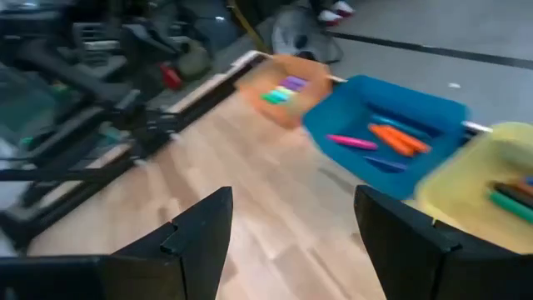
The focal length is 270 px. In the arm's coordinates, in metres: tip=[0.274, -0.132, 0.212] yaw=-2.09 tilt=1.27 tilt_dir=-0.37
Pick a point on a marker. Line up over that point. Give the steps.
Marker: at (361, 144)
Where the gripper would land: below the picture
Error right in the picture ≈ 0.039 m
Error up in the picture ≈ 0.238 m
Picture right, in the arm's axes = (cos(yaw), sin(yaw)) = (cos(-2.09), sin(-2.09)) = (-0.496, -0.868)
Picture up, in the arm's axes = (-sin(yaw), cos(yaw)) = (0.868, -0.496)
Move = error right * picture right + error up * picture up = 0.039 * (-0.496, -0.868) + 0.238 * (0.868, -0.496) = (0.187, -0.152) m
Goal = tip + move = (0.274, -0.132) + (0.187, -0.152) = (0.461, -0.284) m
Length of the move = sqrt(0.187^2 + (-0.152)^2) = 0.241 m
Lined up already (within 0.02 m)? 0.241 >= 0.02, so no
